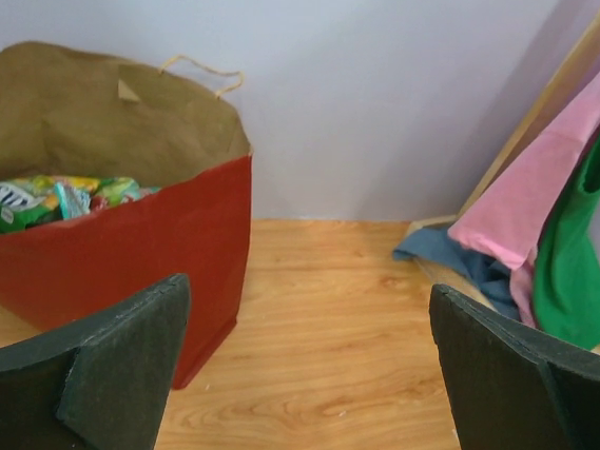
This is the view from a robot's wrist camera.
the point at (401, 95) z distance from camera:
61.9 cm.
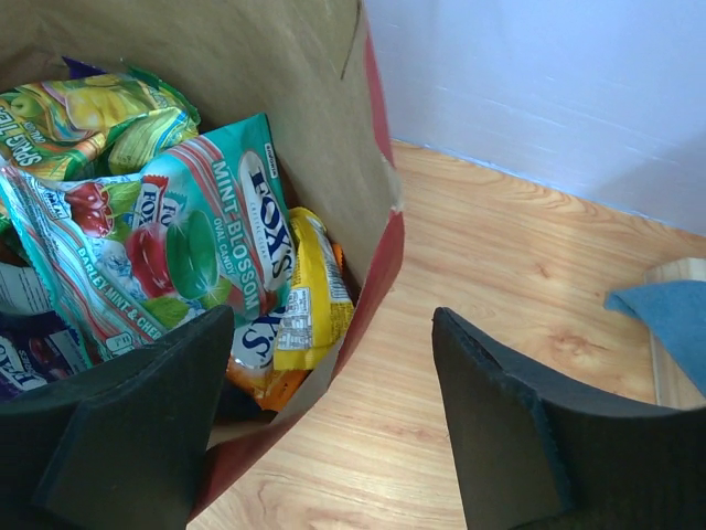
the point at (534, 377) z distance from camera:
8.6 cm.
